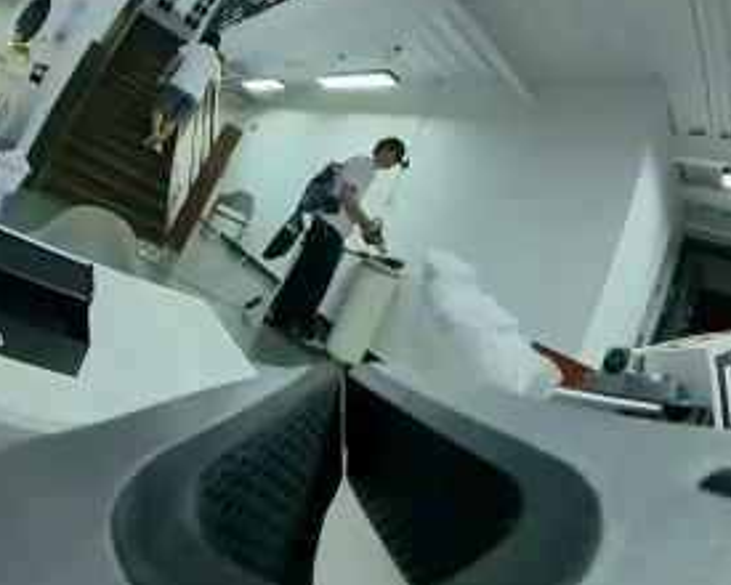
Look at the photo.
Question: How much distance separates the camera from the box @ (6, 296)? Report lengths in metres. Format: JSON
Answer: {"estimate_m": 0.47}

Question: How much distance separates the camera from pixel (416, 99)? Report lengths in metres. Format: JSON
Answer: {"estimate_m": 3.32}

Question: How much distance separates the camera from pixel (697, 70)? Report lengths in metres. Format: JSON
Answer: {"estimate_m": 1.77}

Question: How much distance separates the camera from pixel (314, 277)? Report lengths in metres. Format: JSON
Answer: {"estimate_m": 3.10}

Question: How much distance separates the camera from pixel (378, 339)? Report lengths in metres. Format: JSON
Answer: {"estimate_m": 2.98}

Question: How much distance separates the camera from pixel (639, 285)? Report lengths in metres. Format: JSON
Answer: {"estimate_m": 2.70}

